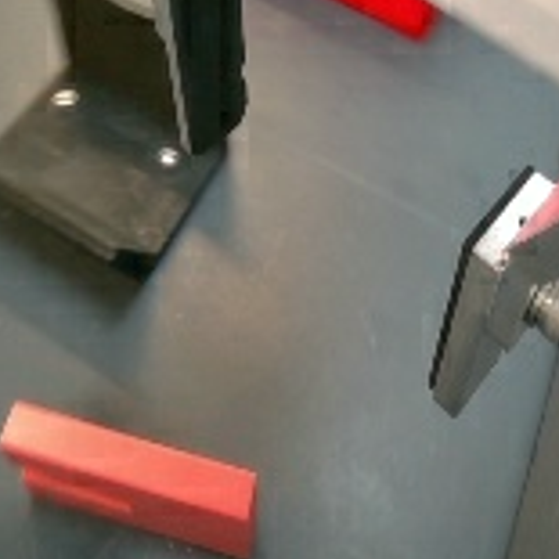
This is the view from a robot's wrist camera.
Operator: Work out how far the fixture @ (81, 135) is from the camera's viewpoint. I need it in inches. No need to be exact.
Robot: 14in.
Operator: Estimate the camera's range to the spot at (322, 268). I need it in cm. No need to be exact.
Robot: 31cm.
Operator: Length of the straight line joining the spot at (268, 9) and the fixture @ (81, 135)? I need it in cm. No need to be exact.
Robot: 16cm.
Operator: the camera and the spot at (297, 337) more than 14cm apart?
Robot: Yes.
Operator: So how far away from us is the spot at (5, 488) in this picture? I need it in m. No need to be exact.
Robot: 0.25m.
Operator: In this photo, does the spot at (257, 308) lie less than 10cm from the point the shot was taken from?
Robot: No.
